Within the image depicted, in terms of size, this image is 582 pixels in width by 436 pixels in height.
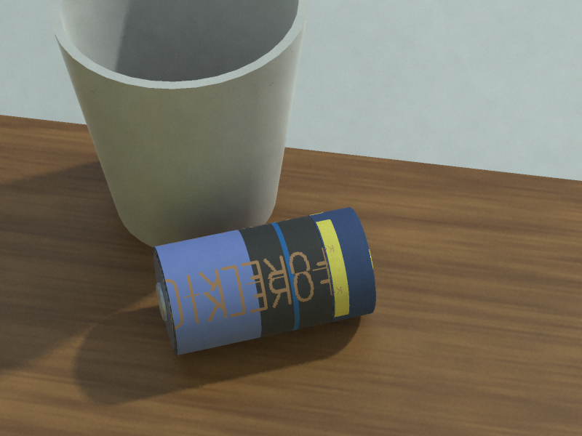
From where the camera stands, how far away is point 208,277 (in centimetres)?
45.4

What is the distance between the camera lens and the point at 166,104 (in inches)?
17.37

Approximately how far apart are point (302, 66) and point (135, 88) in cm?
13.7

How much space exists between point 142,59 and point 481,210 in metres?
0.120

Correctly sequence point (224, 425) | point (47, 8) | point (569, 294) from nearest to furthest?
point (224, 425)
point (569, 294)
point (47, 8)

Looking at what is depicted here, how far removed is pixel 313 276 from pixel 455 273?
5.8 cm

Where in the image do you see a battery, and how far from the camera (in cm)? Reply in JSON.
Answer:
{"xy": [264, 280], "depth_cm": 45.6}

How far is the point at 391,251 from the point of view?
50.2cm

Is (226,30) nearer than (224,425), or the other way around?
(224,425)

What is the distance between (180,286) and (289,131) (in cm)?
10.7

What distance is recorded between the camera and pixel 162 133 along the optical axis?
452 mm

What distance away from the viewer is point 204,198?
18.84 inches

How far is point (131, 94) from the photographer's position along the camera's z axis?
1.445 ft

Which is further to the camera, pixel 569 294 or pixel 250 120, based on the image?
pixel 569 294

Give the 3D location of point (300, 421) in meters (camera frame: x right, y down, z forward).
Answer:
(0.003, 0.059, 0.457)

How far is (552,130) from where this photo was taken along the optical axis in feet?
1.773

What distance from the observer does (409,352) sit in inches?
18.66

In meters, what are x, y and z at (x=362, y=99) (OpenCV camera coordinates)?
(0.025, -0.042, 0.553)
